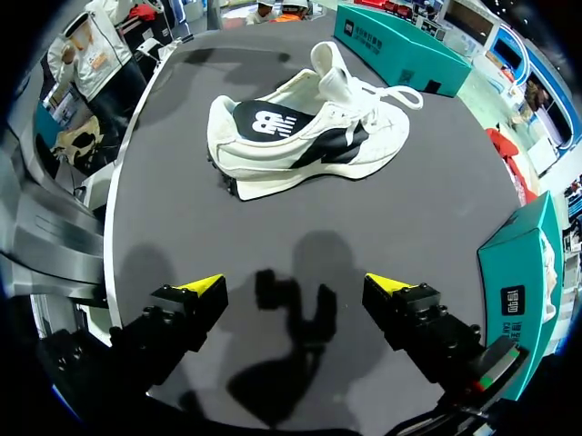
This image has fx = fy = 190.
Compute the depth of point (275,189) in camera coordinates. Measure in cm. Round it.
24
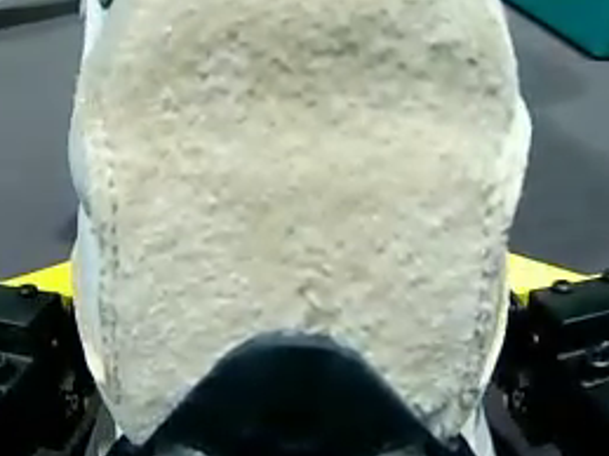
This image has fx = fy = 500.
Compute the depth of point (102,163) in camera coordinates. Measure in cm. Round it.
6
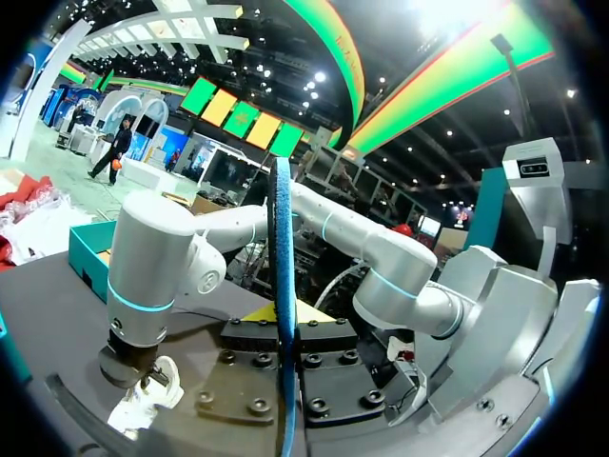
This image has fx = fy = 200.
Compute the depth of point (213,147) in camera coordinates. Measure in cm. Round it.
587
